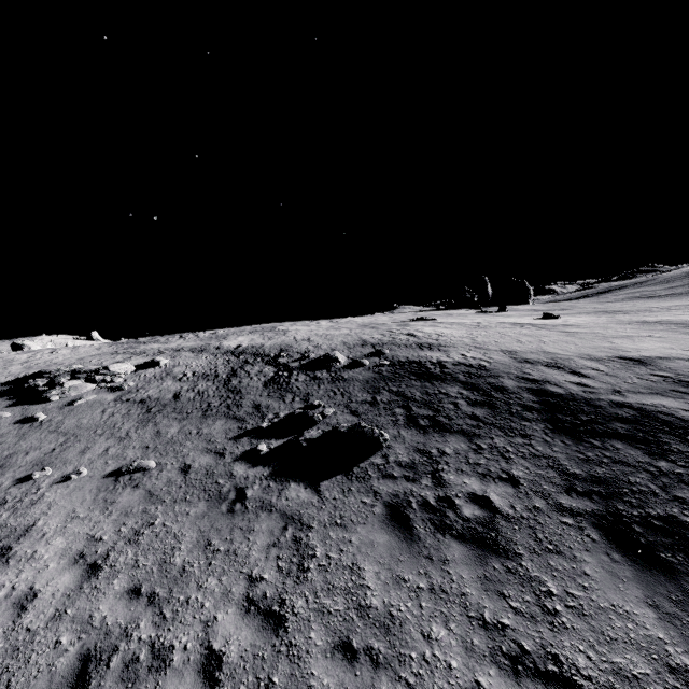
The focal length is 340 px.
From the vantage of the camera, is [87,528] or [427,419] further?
[427,419]

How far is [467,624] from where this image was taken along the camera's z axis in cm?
521

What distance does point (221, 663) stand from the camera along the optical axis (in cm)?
512

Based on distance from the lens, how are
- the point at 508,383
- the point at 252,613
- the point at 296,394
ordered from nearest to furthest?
the point at 252,613, the point at 508,383, the point at 296,394

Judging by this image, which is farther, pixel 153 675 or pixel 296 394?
pixel 296 394

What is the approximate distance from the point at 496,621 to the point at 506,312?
183ft

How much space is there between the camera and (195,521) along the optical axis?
26.7 feet

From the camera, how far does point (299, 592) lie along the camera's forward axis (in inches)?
240

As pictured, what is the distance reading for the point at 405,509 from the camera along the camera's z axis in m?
7.75

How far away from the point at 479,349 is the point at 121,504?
16.8 m

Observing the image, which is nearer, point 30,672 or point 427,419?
point 30,672

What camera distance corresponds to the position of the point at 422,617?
5410 millimetres

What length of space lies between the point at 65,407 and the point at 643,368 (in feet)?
79.3

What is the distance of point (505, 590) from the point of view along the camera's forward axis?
568cm

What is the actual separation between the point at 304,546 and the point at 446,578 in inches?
112

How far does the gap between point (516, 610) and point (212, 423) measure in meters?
10.8

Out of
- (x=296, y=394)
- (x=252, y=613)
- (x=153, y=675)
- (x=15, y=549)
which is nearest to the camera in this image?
(x=153, y=675)

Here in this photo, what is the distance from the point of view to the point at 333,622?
550 cm

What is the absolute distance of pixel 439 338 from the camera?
21.8 m

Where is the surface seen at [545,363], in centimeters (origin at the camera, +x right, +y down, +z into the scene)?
(910, 85, 1561)

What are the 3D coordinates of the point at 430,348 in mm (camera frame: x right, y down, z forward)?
(4860, 214, 19562)

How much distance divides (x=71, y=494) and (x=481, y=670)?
34.2ft

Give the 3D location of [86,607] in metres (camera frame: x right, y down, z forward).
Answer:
(-4.63, 4.73, 6.19)
